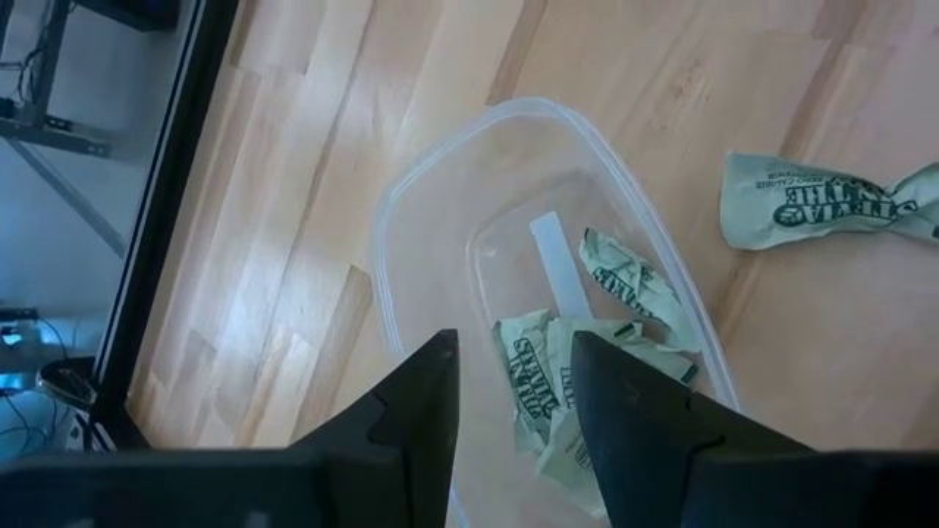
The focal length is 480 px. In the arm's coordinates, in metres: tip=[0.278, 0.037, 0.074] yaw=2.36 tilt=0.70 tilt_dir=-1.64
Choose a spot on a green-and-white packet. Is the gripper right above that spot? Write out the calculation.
Green-and-white packet: pixel (621, 270)
Spot straight below the gripper: (601, 349)
Offset right in the picture ≈ 0.014 m
Offset up in the picture ≈ 0.025 m
Picture right, in the arm's axes = (cos(yaw), sin(yaw)) = (cos(2.36), sin(2.36)) = (-0.710, 0.704)
Picture up, in the arm's axes = (-sin(yaw), cos(yaw)) = (-0.704, -0.710)
Move = offset right * picture right + offset up * picture up = 0.014 * (-0.710, 0.704) + 0.025 * (-0.704, -0.710) = (-0.028, -0.008) m
New position = tip + move = (0.278, 0.037) + (-0.028, -0.008) = (0.250, 0.029) m
Length of the move = sqrt((-0.028)^2 + (-0.008)^2) = 0.029 m
Lined up (within 0.02 m)? 0.029 >= 0.02, so no
